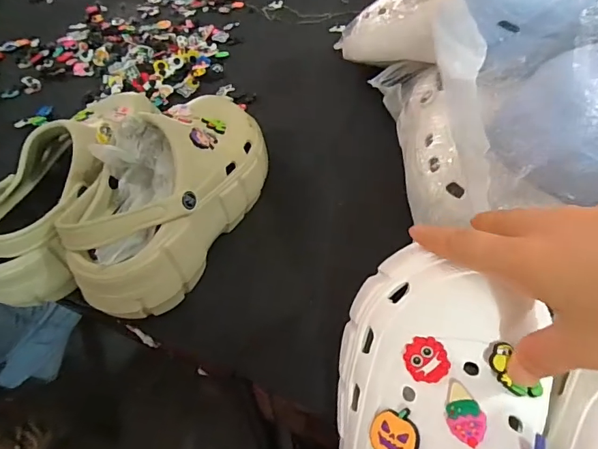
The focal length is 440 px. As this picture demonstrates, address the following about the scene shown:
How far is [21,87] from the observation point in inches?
26.69

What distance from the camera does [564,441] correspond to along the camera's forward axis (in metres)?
0.230

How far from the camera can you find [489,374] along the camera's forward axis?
0.237 meters

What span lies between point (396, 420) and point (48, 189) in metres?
0.430

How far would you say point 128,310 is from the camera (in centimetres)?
35.5

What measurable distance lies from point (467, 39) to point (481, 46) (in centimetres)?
1.2

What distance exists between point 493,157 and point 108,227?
0.298 m

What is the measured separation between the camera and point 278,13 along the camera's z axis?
0.831 metres

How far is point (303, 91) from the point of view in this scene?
679 millimetres

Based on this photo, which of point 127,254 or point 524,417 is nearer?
point 524,417

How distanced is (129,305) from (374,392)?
0.692 ft

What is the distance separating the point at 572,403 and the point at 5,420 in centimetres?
95.9

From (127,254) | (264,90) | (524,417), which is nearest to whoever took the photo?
(524,417)

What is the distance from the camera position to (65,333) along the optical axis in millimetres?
809

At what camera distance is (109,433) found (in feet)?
3.180

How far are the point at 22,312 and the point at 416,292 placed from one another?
62.0cm

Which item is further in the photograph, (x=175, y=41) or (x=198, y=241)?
(x=175, y=41)

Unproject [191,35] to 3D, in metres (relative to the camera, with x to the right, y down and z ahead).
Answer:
(-0.191, -0.333, 0.761)

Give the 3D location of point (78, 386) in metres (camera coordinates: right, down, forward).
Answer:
(-0.492, 0.361, 0.950)

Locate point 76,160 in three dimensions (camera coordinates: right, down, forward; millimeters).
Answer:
(-204, -59, 389)

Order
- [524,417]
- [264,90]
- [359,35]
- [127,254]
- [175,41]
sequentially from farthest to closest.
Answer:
[175,41] → [264,90] → [359,35] → [127,254] → [524,417]

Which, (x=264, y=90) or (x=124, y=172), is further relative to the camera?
(x=264, y=90)

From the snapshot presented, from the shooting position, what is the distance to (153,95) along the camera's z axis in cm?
63.4
